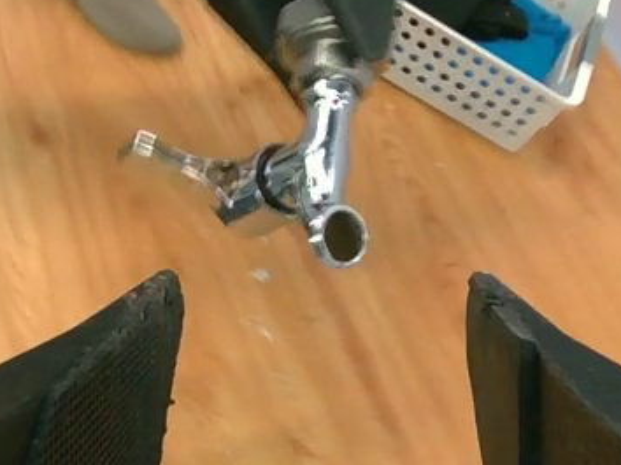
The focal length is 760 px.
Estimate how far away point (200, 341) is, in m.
0.463
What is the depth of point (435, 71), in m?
0.625
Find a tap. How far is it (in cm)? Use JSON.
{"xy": [278, 188], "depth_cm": 25.2}
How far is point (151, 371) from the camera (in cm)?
12.0
